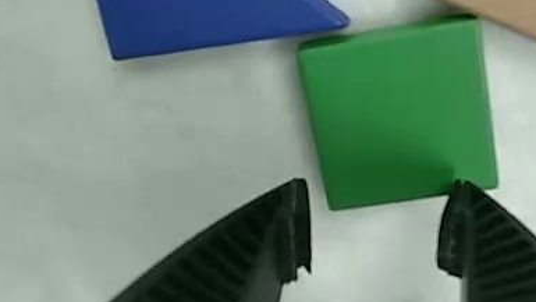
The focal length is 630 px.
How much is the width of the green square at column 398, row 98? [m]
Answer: 0.034 metres
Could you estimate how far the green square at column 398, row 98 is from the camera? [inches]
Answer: 4.8 inches
